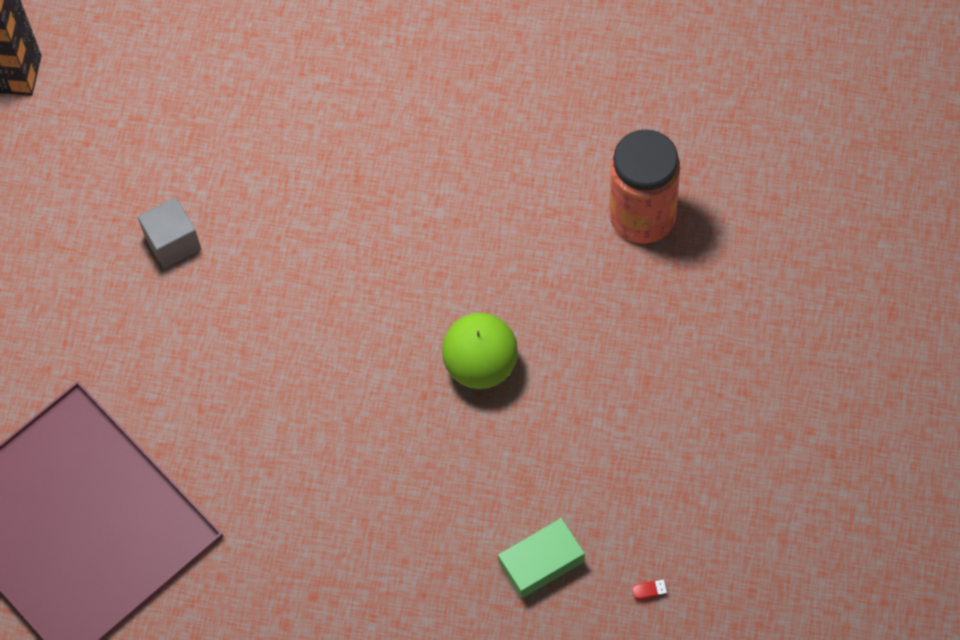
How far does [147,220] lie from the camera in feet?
8.432

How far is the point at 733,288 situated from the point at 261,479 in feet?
1.782

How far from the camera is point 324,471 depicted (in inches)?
97.95

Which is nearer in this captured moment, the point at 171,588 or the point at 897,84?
the point at 171,588

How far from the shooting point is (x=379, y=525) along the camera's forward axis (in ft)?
8.070

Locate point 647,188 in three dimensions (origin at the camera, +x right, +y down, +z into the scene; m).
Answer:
(0.174, -0.136, 2.477)

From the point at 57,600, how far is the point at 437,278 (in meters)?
0.528

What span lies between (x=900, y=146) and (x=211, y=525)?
0.859 meters

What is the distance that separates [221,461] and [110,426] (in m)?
0.126

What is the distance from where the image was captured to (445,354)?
2.484 meters

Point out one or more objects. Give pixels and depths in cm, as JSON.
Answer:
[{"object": "plug", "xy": [648, 590], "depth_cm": 241.0}, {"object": "jar", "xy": [644, 186], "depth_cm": 247.3}]

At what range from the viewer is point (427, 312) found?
8.408 feet

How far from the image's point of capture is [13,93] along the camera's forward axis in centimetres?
269.7

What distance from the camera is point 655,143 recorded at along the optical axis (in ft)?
8.170

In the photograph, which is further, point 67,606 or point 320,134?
point 320,134

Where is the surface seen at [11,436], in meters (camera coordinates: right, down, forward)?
(-0.492, 0.122, 2.506)

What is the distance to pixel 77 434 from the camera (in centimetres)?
251.3
